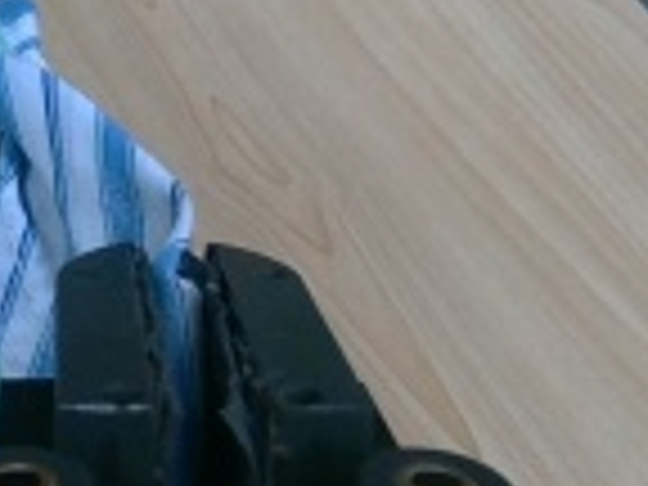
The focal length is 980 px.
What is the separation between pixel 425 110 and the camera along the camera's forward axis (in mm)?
339

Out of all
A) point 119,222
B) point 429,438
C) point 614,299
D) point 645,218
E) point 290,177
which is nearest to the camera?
point 119,222

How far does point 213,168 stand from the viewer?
0.294 metres

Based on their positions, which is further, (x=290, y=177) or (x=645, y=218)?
(x=645, y=218)

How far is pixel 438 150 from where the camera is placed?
0.333 meters

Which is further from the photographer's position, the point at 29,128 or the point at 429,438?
the point at 429,438

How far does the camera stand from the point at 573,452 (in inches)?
11.83

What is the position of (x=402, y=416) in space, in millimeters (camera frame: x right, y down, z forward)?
(20, 48, 282)

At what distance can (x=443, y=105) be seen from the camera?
0.343 metres

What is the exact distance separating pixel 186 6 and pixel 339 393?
0.854ft

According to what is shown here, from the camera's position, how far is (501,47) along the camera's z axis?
366 mm

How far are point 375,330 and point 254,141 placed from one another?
0.223ft

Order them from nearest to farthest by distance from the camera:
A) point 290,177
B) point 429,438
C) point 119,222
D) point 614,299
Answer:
point 119,222 < point 429,438 < point 290,177 < point 614,299

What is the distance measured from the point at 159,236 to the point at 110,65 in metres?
0.220

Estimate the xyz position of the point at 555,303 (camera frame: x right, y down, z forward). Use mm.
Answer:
(68, 19, 323)

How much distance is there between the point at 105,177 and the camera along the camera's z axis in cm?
9.0

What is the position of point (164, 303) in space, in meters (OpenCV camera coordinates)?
(-0.015, 0.006, 0.089)

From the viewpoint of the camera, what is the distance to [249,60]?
1.045 feet

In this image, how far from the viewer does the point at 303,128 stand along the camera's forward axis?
31.5 centimetres

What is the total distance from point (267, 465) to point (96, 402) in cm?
1.4

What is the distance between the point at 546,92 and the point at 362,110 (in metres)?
0.073

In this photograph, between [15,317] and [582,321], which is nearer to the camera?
[15,317]

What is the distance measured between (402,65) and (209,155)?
8.3 cm
